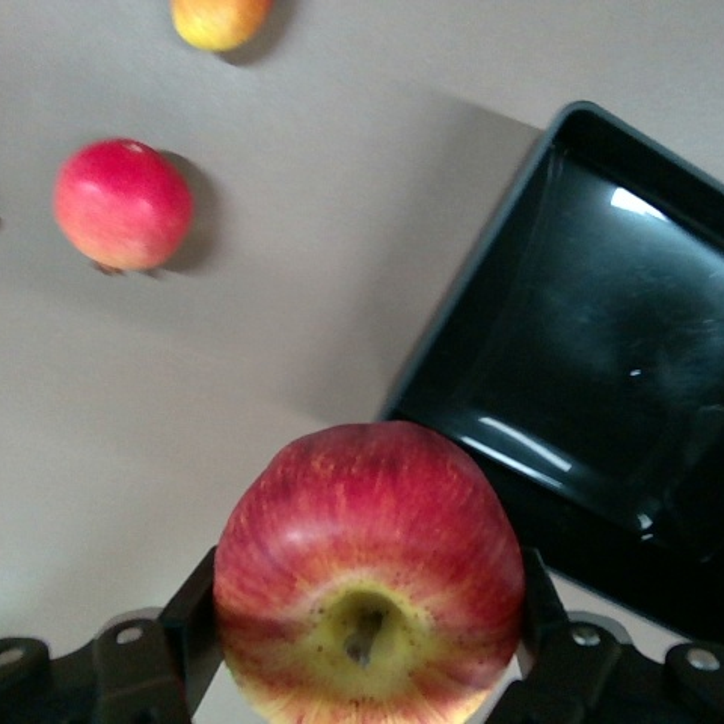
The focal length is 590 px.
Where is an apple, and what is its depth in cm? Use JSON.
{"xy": [370, 564], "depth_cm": 11.3}
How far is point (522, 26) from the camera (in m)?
0.36
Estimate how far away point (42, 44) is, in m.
0.38
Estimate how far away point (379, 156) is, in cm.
38.7
